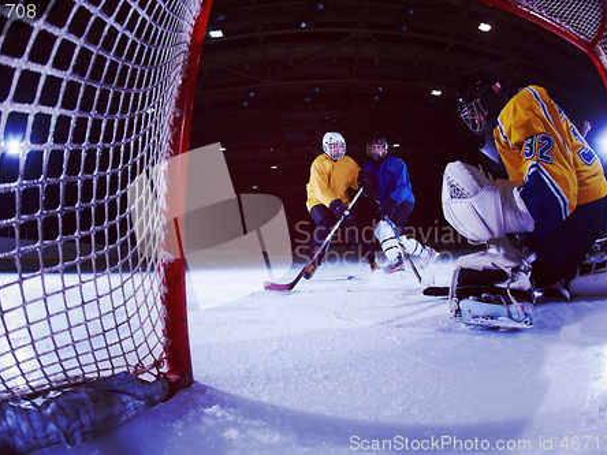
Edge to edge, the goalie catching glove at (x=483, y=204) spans 0.25m.
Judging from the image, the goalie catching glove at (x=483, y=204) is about 0.39m long.
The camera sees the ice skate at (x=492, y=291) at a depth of 1.55m.
